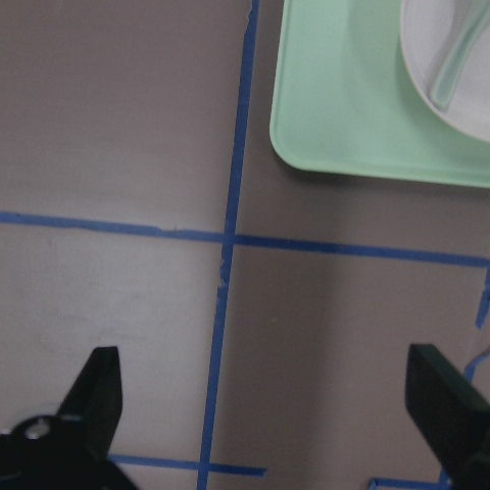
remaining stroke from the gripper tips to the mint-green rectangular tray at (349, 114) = 0.263 m
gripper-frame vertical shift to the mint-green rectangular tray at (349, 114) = 0.094 m up
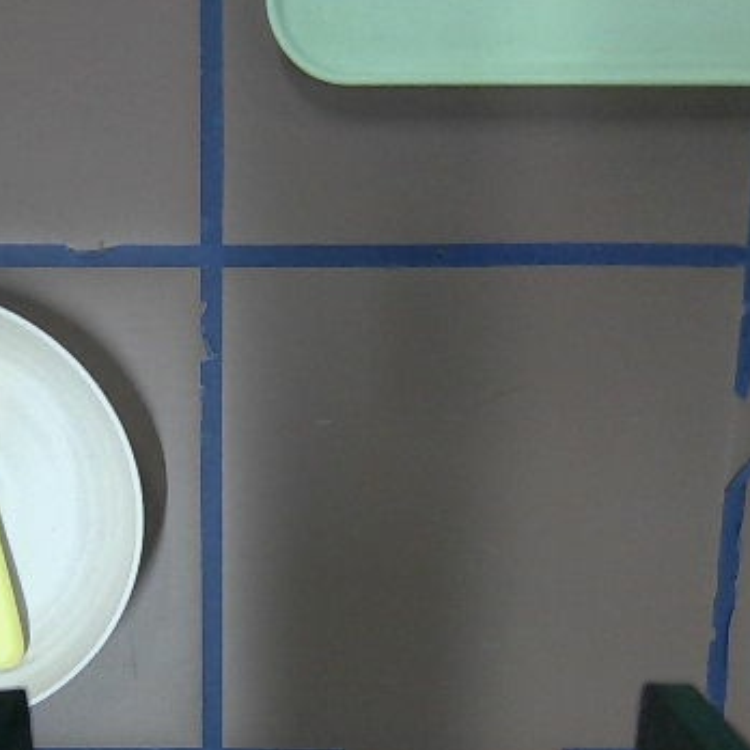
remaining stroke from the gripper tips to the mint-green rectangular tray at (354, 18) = 0.299 m
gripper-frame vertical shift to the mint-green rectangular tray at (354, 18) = 0.167 m up
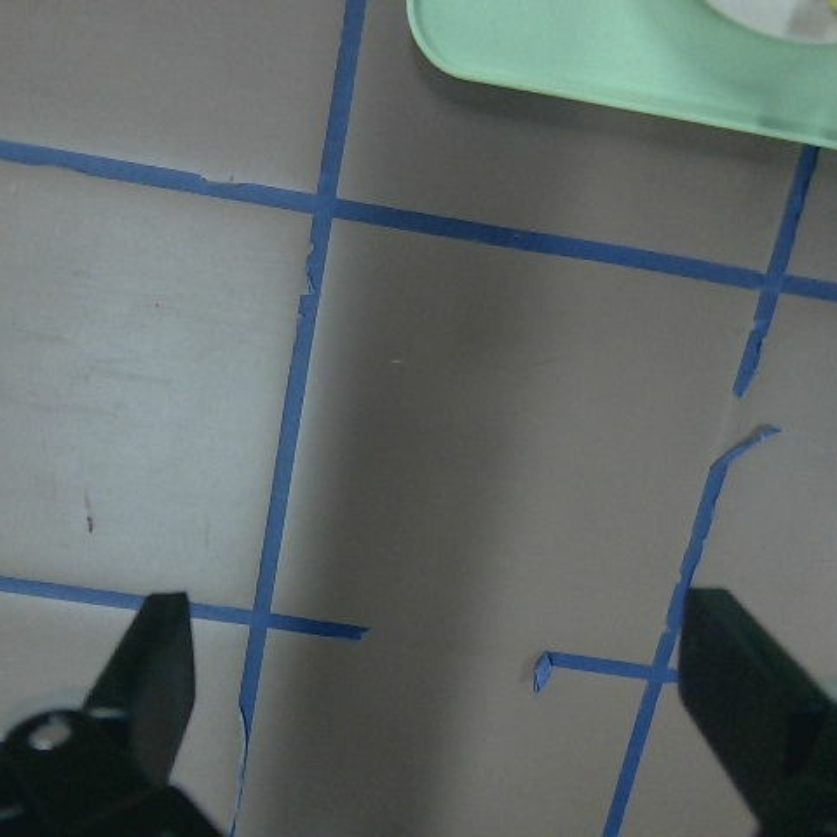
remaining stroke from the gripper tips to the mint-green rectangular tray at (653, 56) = 0.274 m
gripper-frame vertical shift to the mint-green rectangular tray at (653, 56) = 0.159 m up
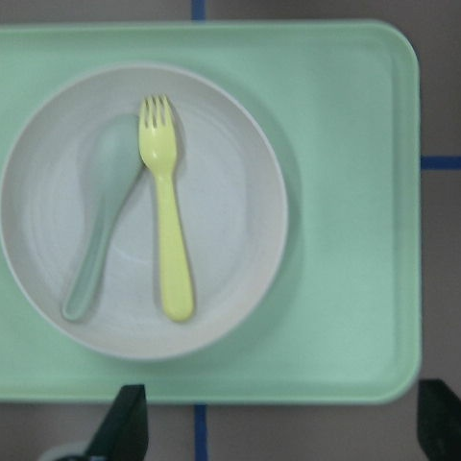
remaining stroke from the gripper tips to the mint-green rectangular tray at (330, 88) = 0.176 m
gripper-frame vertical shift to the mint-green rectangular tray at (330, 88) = 0.143 m up
